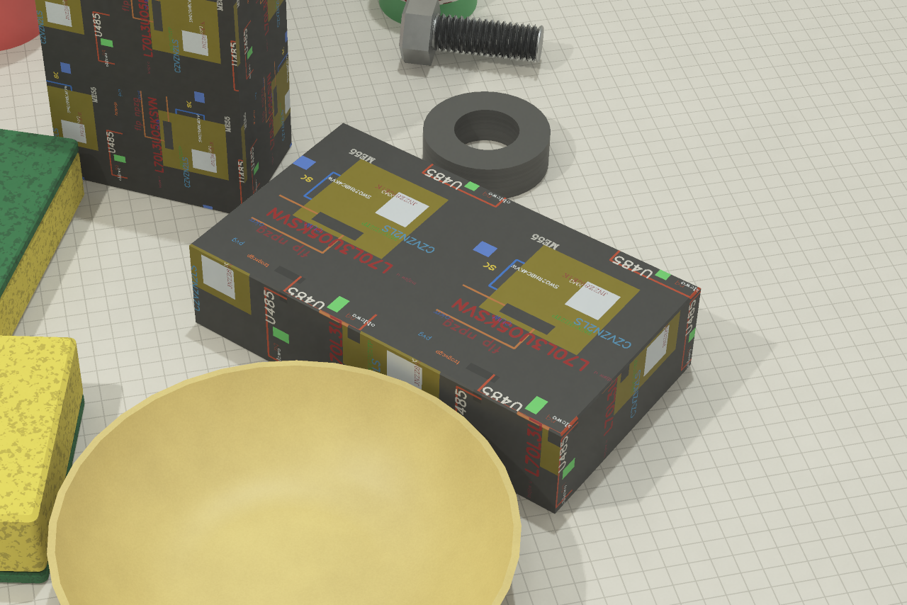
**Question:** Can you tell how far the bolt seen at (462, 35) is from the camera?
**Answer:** 1.059m.

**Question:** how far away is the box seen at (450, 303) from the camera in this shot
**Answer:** 0.866m.

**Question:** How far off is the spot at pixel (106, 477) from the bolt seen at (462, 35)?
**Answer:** 0.351m.

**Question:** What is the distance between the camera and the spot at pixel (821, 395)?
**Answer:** 0.897m.

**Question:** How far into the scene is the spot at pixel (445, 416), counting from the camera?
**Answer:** 0.832m.

